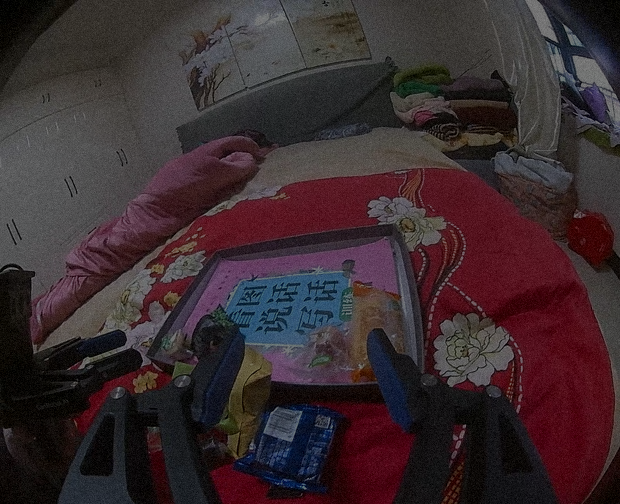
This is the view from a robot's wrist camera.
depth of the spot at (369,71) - 1.39 m.
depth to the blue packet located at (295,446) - 0.13 m.
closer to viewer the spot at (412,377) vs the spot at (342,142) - The spot at (412,377).
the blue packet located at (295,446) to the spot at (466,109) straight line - 1.83 m.
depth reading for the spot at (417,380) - 0.08 m.
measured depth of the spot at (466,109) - 1.03 m.
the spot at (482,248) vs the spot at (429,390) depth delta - 0.18 m.
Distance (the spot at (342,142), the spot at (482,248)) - 1.28 m.
